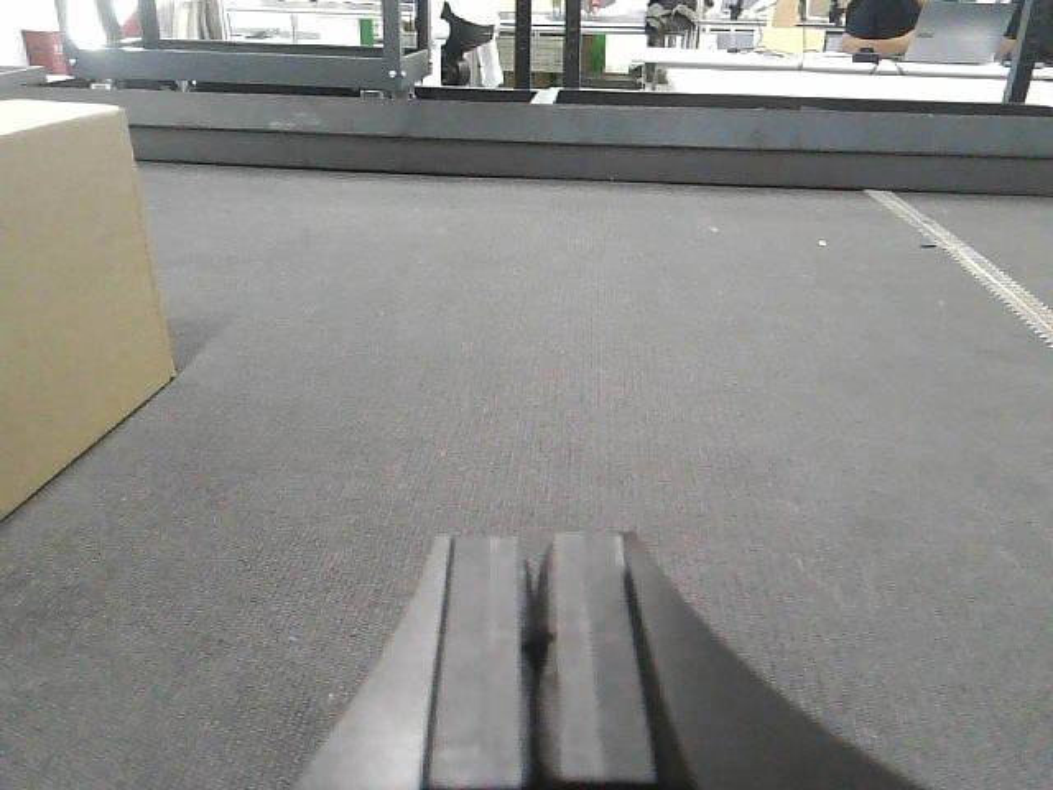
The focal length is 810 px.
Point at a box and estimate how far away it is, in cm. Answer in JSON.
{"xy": [66, 280], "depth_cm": 38.1}
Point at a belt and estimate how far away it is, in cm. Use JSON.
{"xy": [658, 364], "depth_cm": 49.7}
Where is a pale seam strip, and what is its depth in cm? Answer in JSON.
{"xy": [971, 264], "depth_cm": 67.1}
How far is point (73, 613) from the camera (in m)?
0.304
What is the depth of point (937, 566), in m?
0.330
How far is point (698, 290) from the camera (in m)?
0.613
